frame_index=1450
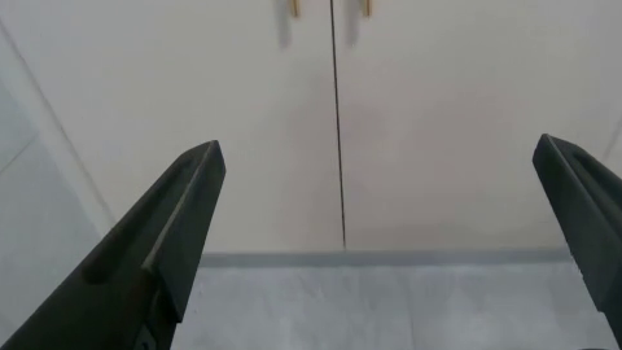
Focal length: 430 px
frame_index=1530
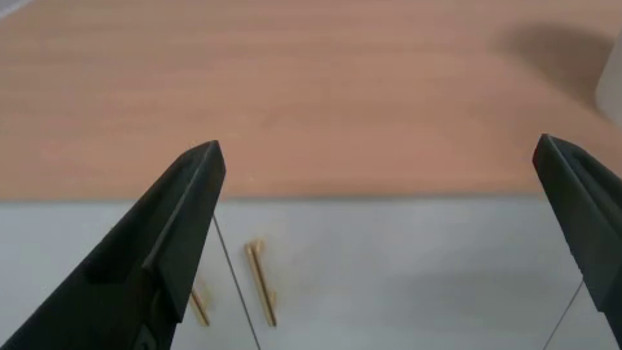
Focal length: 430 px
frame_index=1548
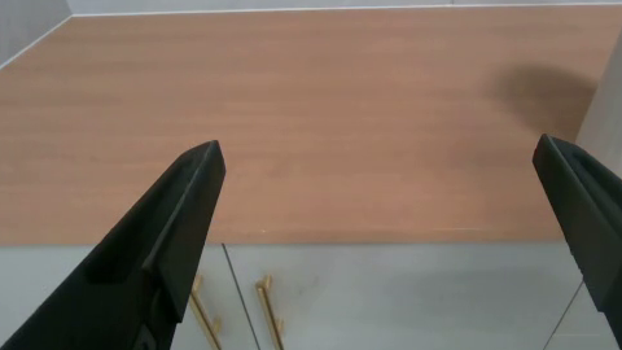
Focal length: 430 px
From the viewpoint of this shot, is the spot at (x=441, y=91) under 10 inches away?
no
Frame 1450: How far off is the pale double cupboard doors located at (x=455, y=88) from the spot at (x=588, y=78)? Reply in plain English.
Around 7.2 inches.
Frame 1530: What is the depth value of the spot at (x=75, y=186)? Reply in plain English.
I'd say 15.2 inches.
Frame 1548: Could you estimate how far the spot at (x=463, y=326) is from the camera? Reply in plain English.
21.4 inches from the camera.
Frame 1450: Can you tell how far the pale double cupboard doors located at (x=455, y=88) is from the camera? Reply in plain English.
About 22.0 inches from the camera.
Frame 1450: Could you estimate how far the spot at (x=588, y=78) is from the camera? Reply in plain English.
Depth: 21.0 inches.
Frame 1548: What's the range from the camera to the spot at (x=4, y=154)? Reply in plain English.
Depth: 21.4 inches.
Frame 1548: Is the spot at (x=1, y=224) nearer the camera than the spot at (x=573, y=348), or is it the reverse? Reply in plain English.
The spot at (x=1, y=224) is nearer.
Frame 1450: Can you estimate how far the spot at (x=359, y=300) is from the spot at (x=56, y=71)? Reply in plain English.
Approximately 25.9 inches.
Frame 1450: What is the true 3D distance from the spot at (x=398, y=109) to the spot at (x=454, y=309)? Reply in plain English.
The distance is about 18.5 inches.
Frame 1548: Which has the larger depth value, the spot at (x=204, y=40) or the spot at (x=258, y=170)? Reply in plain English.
I think the spot at (x=204, y=40).
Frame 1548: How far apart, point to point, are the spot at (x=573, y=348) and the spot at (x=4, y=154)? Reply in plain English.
Close to 32.4 inches.
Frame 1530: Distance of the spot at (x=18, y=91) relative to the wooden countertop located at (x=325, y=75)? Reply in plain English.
It's about 14.4 inches.
